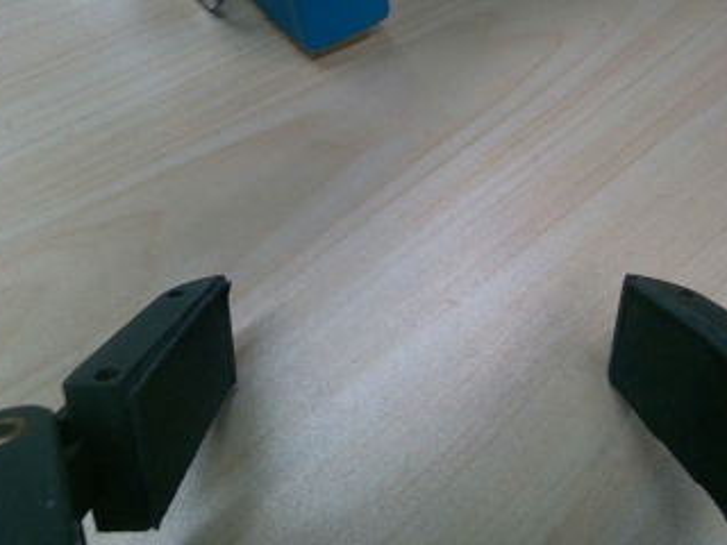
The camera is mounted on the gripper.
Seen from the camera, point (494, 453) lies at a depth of 9.6 centimetres.
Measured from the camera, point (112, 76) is 14.9 centimetres away.
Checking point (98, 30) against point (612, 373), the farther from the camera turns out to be point (98, 30).
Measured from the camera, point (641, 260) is 11.7 centimetres away.
